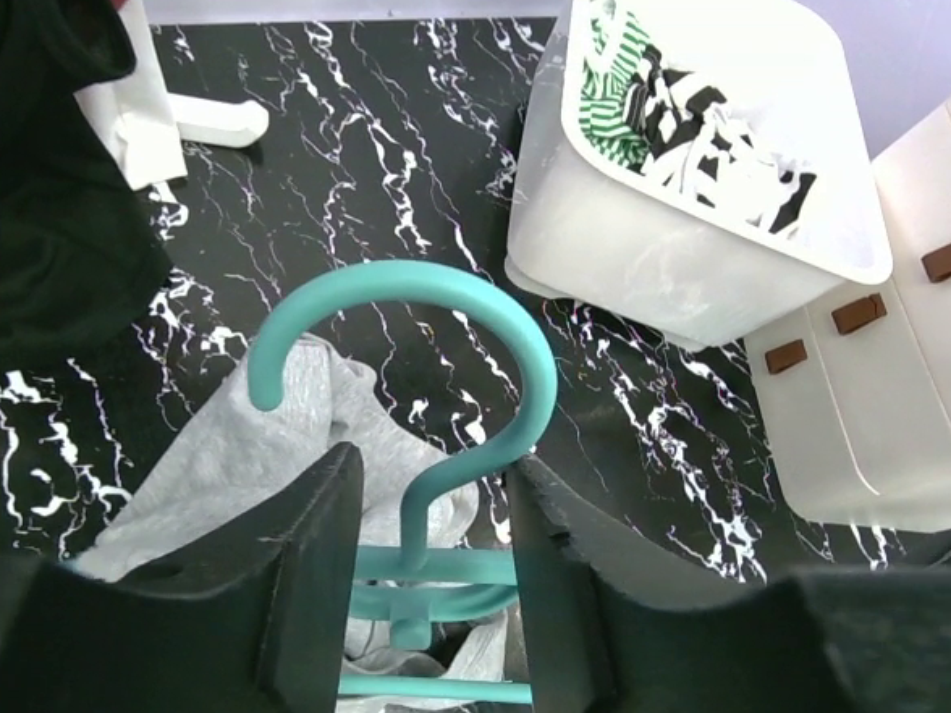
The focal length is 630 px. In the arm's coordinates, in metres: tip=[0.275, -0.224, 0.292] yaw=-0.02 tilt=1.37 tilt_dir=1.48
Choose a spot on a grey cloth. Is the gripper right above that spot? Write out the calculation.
Grey cloth: at (235, 456)
Where the gripper would land: (435, 464)
Gap right in the image ≈ -0.048 m
Gap up in the image ≈ 0.080 m
Image right, in the arm's axes = (cos(yaw), sin(yaw)) = (cos(-0.02), sin(-0.02)) = (1.000, -0.020)
Image up, in the arm's axes = (-sin(yaw), cos(yaw)) = (0.020, 1.000)
Move = gap right × image right + gap up × image up = -0.048 × (1.000, -0.020) + 0.080 × (0.020, 1.000) = (-0.046, 0.081) m
New position = tip + move = (0.275, -0.224) + (-0.046, 0.081) = (0.229, -0.143) m
Length of the move = √((-0.046)² + 0.081²) = 0.093 m
Lined up (within 0.02 m)? 0.093 ≥ 0.02, so no
